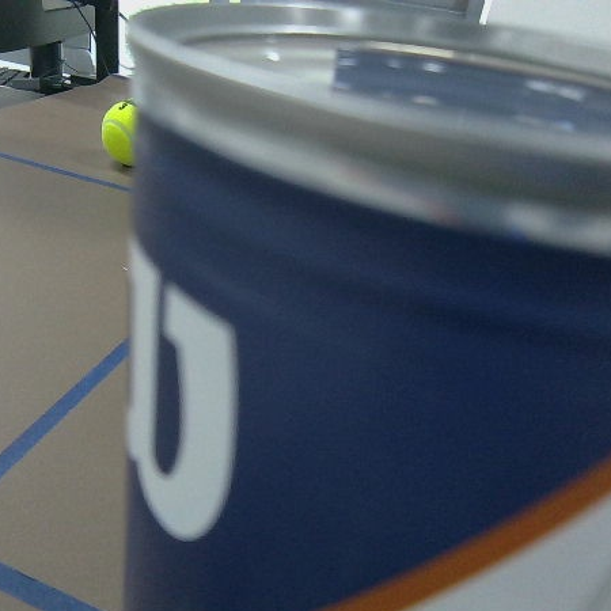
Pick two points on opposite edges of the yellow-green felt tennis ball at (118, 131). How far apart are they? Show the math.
True size ≈ 5.8 cm
Opposite edges: (118, 102), (118, 162)
Apparent size = 162 − 102 = 60 px
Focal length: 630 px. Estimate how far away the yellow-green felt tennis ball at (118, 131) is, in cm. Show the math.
Depth = focal length × true size ÷ apparent size = 630 × 5.8 ÷ 60 = 60.9 cm
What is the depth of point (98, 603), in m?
0.238
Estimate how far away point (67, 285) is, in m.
0.437
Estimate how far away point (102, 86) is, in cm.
94.7
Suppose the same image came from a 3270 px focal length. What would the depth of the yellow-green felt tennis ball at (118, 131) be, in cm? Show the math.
Depth = focal length × true size ÷ apparent size = 3270 × 5.8 ÷ 60 = 316.1 cm
